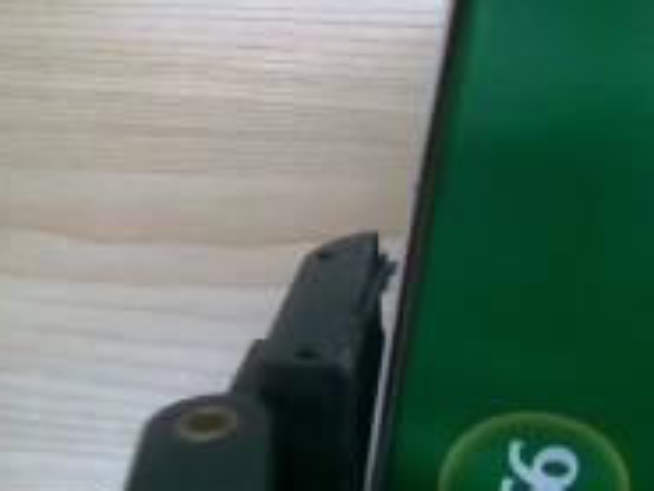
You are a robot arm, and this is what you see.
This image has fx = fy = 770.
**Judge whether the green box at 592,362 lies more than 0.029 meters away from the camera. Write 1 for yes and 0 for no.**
1

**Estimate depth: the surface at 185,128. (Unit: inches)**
Somewhere near 8.2 inches.

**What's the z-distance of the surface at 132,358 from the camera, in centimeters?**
It's 22.7 centimeters away.

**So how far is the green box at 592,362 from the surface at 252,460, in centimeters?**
Just about 3.2 centimeters.

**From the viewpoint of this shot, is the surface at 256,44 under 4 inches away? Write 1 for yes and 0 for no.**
0

